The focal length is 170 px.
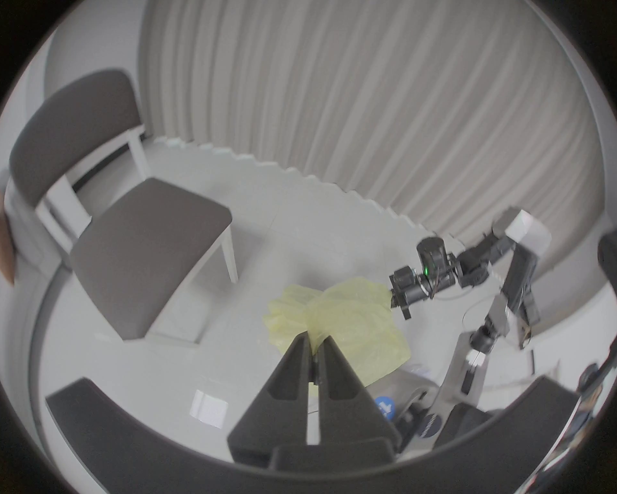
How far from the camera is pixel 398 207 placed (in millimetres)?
1417

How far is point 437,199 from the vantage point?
3.949 ft

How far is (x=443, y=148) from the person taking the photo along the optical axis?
0.89 metres

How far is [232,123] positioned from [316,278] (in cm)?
138.7

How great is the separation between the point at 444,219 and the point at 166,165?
260.6cm

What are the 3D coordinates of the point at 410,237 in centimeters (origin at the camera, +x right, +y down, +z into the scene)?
(91.0, -8.6, 134.1)

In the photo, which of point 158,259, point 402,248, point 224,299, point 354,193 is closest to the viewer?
point 158,259

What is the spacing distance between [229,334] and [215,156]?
141.3 cm

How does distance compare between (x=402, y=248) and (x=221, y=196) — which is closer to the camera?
(x=221, y=196)

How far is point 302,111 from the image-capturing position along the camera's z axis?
38.61 inches

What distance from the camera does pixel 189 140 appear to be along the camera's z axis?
4.004 feet

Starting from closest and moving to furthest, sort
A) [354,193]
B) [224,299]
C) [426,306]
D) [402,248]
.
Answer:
1. [224,299]
2. [426,306]
3. [402,248]
4. [354,193]

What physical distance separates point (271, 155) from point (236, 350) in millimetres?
1407

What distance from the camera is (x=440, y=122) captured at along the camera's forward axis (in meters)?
0.76

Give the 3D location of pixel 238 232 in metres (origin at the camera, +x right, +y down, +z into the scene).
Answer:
(-0.391, -0.083, 0.892)

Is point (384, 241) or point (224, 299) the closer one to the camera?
point (224, 299)

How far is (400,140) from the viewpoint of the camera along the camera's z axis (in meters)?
0.96

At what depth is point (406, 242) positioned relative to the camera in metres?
1.28

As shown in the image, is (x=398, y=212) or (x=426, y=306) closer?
(x=426, y=306)

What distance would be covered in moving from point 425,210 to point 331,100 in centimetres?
122.0

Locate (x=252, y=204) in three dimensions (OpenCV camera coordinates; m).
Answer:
(-0.363, -0.275, 1.035)

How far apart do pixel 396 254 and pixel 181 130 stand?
2164 mm

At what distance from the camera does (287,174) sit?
1335 millimetres
